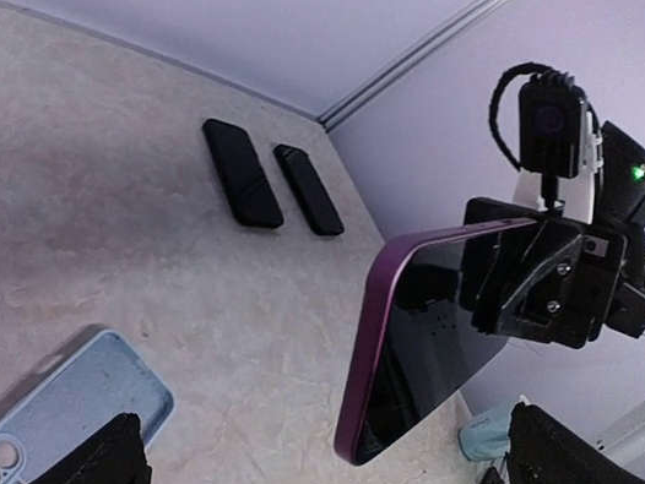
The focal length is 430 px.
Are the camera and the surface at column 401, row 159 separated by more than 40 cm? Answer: Yes
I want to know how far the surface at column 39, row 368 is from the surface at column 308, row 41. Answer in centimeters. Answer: Roughly 62.0 cm.
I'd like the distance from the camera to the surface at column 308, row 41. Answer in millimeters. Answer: It's 661 mm away.
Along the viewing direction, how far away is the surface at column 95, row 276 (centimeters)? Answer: Depth: 29.0 cm.
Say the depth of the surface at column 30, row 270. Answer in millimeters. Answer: Roughly 247 mm from the viewpoint.
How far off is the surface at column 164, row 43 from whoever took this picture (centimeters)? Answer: Roughly 52.8 cm from the viewpoint.
